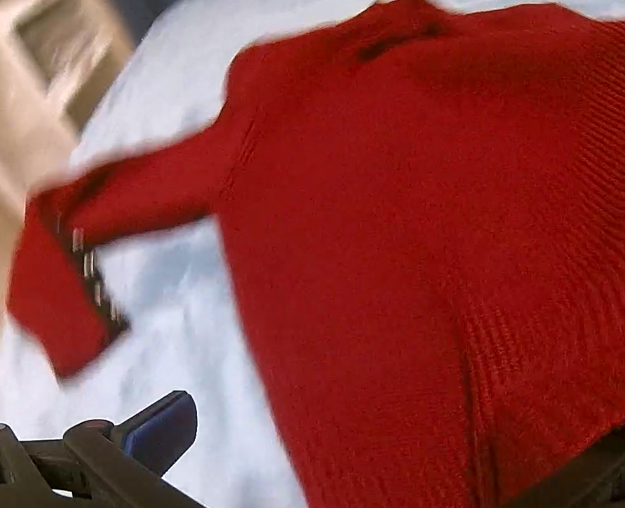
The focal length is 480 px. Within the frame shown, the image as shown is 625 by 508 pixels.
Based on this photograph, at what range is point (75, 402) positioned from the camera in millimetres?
284

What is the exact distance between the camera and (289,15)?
73.1cm

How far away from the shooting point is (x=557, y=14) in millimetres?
374

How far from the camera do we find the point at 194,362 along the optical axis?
276mm

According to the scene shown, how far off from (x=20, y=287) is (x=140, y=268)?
14.2cm

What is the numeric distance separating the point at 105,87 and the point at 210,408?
1153mm

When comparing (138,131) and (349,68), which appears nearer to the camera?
(349,68)

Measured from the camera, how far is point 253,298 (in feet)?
0.947

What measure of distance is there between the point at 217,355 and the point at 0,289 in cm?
87.3

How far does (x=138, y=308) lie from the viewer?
0.326 meters

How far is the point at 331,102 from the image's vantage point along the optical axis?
390 millimetres

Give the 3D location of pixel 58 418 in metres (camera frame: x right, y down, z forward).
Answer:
(-0.179, 0.110, 0.279)

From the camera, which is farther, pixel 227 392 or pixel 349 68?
pixel 349 68

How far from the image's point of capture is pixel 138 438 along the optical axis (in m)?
0.102

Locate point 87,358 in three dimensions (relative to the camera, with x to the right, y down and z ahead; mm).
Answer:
(-163, 72, 307)

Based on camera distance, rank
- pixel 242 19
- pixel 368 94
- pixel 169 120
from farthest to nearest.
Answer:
pixel 242 19 > pixel 169 120 > pixel 368 94

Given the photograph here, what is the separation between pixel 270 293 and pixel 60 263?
0.223 meters

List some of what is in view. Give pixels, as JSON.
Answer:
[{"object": "red knitted sweater", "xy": [493, 212]}]
